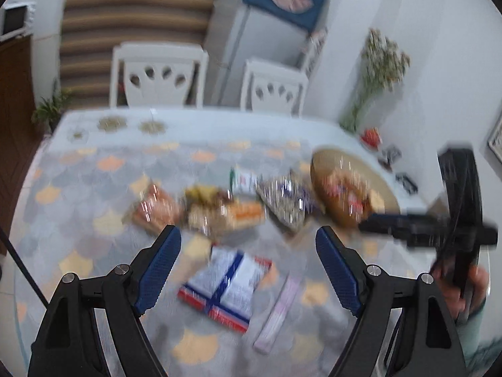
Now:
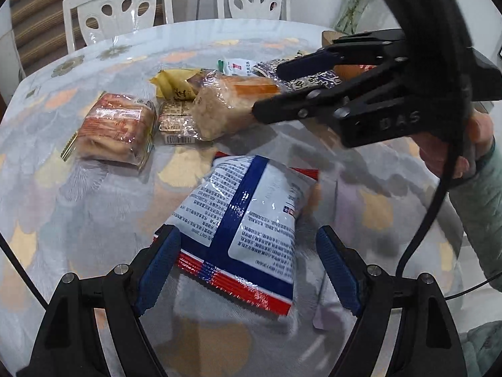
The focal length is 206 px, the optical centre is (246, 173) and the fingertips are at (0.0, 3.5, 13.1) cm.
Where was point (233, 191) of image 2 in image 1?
[226, 270]
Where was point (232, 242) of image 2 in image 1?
[222, 296]
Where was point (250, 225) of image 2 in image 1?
[232, 288]
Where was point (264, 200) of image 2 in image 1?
[240, 276]
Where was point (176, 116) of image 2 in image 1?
[199, 216]
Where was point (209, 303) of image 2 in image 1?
[202, 324]
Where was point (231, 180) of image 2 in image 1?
[226, 265]
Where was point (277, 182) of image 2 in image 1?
[248, 269]
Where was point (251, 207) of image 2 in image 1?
[233, 279]
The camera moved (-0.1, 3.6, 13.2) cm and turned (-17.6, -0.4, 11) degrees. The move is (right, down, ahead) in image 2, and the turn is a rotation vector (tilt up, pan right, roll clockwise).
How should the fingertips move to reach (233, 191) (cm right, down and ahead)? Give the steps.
In image 1: (226, 270)
Lens distortion: too large to triangulate
Estimated depth ≈ 12.3 cm
Right of the camera = (x - centre x) · depth / focal length = (233 - 246) · 12.3 / 206 = -0.8 cm
Down from the camera = (y - centre y) · depth / focal length = (191 - 173) · 12.3 / 206 = 1.1 cm
Offset = (right, down, depth) - fingertips = (-0.8, 1.1, 12.3) - (0.0, 3.5, 13.1) = (-0.8, -2.4, -0.8) cm
Between the fingers? no
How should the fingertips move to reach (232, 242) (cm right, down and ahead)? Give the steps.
In image 1: (222, 296)
Lens distortion: too large to triangulate
Estimated depth ≈ 11.2 cm
Right of the camera ≈ -0.8 cm
Down from the camera ≈ 3.9 cm
Offset = (right, down, depth) - fingertips = (-0.8, 3.9, 11.2) - (0.0, 3.5, 13.1) = (-0.8, 0.4, -1.9) cm
Between the fingers? yes
